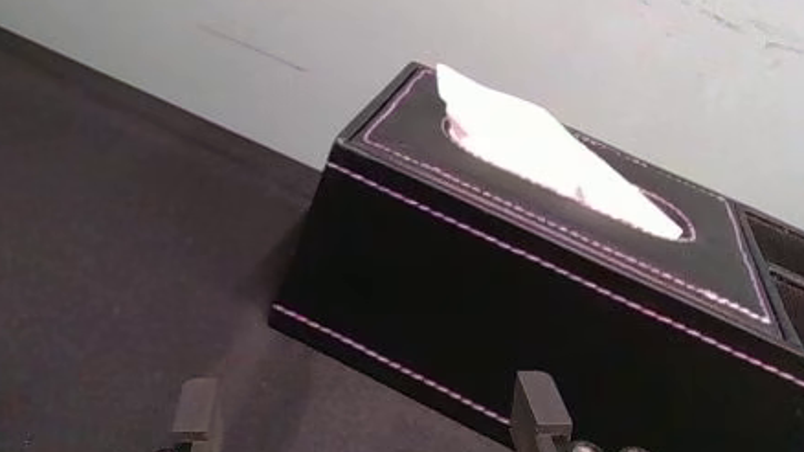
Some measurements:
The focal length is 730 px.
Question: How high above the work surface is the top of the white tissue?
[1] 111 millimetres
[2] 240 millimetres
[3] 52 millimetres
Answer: [1] 111 millimetres

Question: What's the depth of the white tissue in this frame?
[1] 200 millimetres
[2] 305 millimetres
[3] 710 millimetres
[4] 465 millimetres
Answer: [2] 305 millimetres

